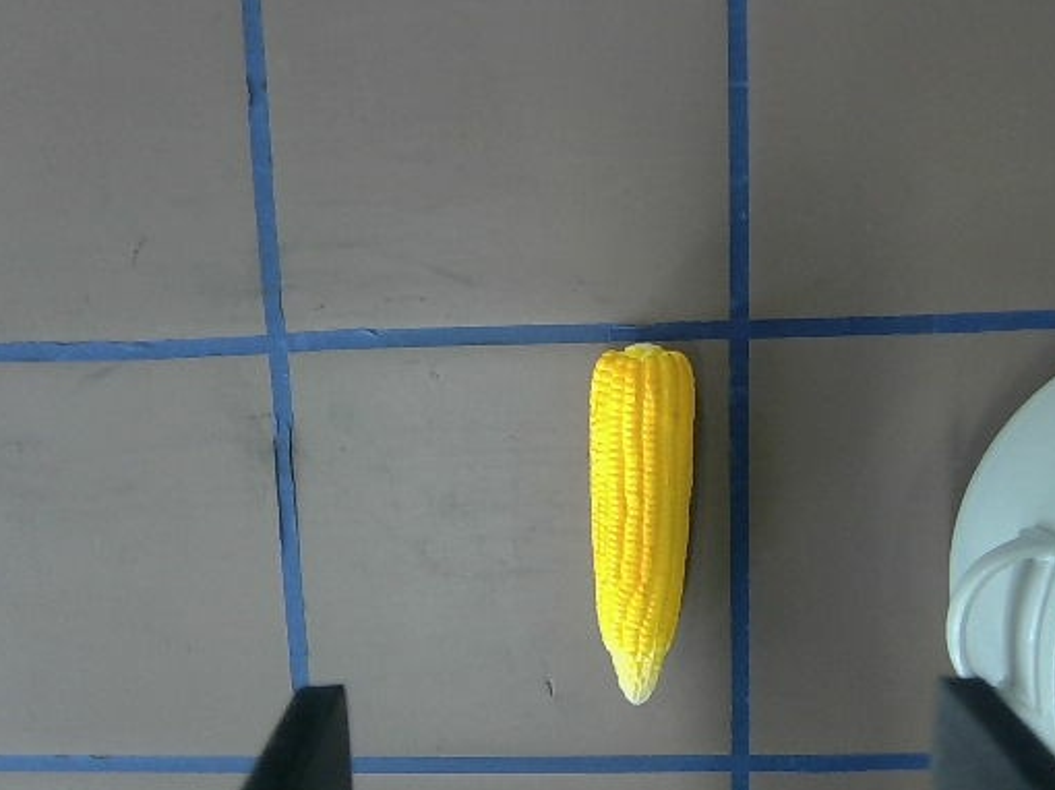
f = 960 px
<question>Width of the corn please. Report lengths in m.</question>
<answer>0.046 m.</answer>
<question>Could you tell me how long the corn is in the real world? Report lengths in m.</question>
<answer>0.179 m.</answer>
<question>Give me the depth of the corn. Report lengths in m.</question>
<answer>0.450 m.</answer>
